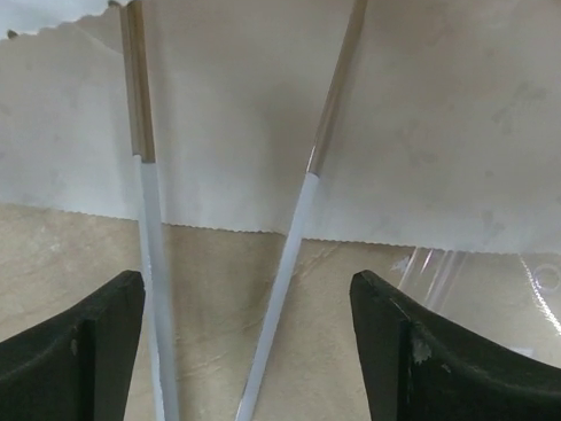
Camera-to-pixel column 462, row 345 range?
=> 3.6 inches
Camera-to-pixel column 296, row 210 range?
=> 7.8 inches
Camera-to-pixel column 133, row 418 range?
=> 7.7 inches
Camera-to-pixel column 147, row 337 range?
=> 7.8 inches
